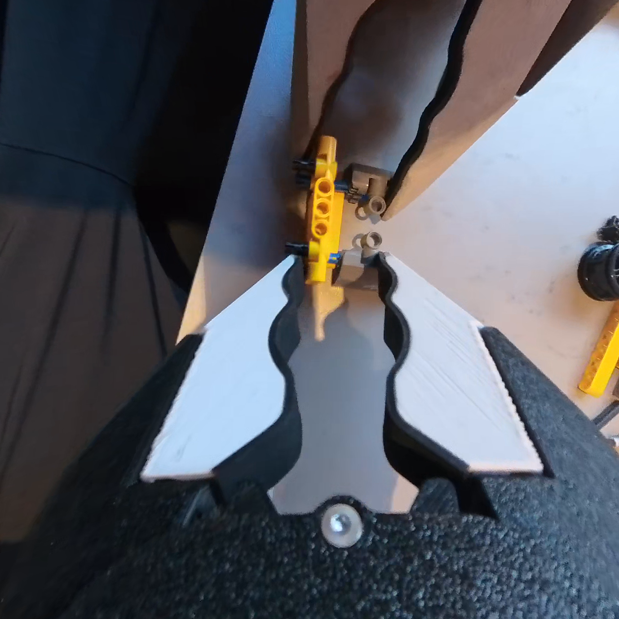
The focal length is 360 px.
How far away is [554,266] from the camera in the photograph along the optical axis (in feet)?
0.588

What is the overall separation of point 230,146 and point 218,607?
13.22 inches

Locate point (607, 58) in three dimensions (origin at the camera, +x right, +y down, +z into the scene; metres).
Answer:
(0.167, -0.141, 0.180)

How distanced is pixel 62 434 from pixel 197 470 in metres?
0.234

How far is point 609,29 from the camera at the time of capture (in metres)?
0.179

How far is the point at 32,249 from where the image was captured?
0.784 feet

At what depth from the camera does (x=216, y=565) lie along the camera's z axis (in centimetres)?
5.0

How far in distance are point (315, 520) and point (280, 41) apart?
0.191 meters

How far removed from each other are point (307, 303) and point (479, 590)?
13.1 cm

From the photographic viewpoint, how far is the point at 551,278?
0.179 m

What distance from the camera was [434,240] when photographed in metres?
0.174

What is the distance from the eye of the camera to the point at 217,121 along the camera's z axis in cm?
29.8

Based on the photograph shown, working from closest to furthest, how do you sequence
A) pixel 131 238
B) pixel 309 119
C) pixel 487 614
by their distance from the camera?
1. pixel 487 614
2. pixel 309 119
3. pixel 131 238

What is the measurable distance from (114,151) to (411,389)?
0.269 metres

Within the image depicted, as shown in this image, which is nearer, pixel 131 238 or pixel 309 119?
pixel 309 119

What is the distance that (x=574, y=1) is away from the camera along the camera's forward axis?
0.310 feet

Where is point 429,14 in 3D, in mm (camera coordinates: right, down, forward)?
(61, -150, 171)

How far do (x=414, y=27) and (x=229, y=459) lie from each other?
208mm

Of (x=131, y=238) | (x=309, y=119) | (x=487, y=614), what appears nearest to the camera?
(x=487, y=614)

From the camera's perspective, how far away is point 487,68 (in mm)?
108

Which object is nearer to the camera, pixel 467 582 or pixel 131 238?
pixel 467 582

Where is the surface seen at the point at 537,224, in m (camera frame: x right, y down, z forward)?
(0.122, -0.046, 0.178)
